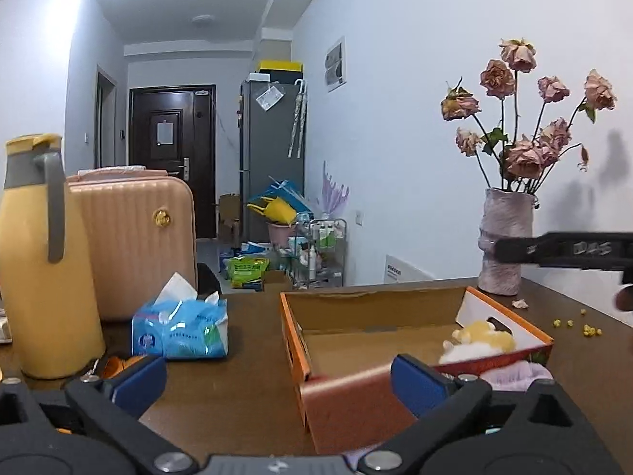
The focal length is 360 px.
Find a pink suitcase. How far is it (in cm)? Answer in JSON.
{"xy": [136, 245], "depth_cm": 52.9}
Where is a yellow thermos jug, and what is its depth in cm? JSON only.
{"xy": [41, 260], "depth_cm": 35.6}
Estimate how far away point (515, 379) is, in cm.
31.9
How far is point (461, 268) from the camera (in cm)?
119.0
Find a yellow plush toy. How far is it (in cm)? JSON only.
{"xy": [485, 333], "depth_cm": 42.1}
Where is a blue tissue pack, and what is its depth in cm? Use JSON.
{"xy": [180, 328], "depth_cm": 46.1}
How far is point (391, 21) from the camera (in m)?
1.418
